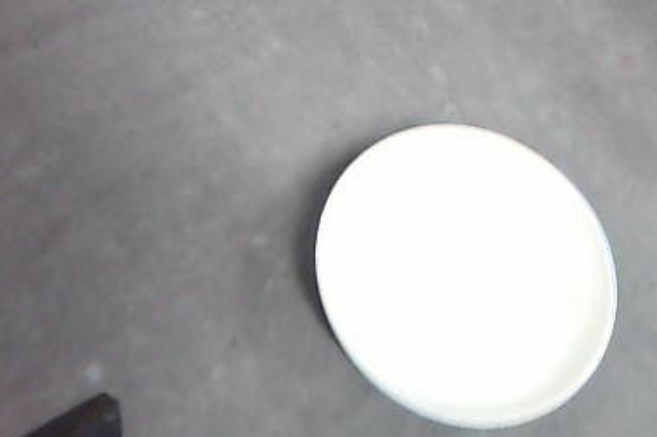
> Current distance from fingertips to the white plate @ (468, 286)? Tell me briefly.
roughly 403 mm
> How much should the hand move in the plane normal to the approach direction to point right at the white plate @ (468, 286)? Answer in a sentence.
Go 35 mm right and 153 mm down.
